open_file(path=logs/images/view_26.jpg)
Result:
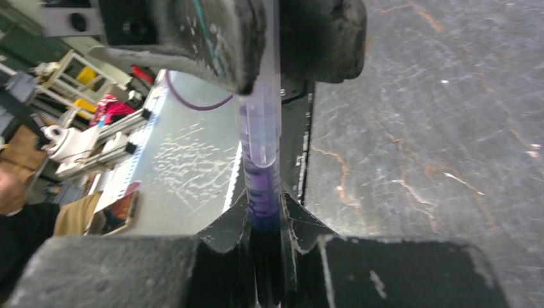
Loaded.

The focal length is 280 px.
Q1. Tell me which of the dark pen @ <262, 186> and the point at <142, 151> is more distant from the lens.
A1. The point at <142, 151>.

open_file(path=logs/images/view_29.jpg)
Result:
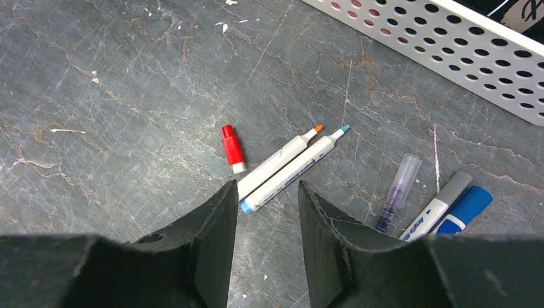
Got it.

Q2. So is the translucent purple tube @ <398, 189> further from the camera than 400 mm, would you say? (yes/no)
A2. No.

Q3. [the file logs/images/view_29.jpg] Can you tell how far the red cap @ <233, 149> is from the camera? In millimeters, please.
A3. ~228 mm.

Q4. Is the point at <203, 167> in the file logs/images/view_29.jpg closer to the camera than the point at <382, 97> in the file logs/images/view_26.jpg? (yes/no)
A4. Yes.

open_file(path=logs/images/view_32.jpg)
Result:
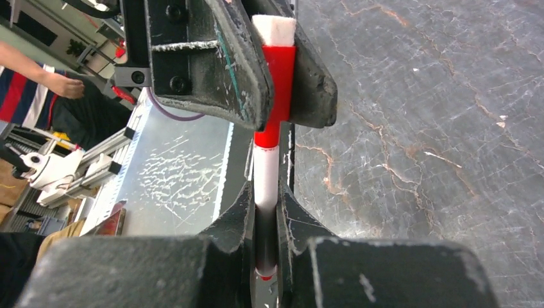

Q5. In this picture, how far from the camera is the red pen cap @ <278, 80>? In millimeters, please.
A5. ~81 mm.

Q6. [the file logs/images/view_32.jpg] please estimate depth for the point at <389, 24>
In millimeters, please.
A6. ~372 mm.

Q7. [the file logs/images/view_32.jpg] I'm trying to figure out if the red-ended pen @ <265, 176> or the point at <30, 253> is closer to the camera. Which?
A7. The red-ended pen @ <265, 176>.

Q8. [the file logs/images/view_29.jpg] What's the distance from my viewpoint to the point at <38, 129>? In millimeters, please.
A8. ~254 mm.

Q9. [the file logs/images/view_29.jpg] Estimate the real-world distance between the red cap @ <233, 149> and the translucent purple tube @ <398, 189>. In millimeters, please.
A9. ~137 mm.

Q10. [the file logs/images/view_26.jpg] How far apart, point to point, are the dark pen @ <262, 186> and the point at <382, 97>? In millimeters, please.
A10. ~299 mm.

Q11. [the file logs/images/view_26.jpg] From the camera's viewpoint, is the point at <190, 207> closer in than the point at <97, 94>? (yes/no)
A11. Yes.

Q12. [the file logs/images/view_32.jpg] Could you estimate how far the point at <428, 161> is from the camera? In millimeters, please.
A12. ~256 mm.

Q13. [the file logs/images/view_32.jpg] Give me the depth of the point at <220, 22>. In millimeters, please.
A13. ~87 mm.

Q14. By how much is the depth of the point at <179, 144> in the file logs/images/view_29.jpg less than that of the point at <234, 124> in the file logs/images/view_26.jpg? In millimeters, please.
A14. 246 mm.

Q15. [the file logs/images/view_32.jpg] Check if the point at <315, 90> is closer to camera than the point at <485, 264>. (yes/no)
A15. Yes.

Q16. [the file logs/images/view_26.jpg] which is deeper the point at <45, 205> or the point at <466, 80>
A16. The point at <45, 205>.

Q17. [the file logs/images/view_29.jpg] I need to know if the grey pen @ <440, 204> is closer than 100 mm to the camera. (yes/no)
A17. No.

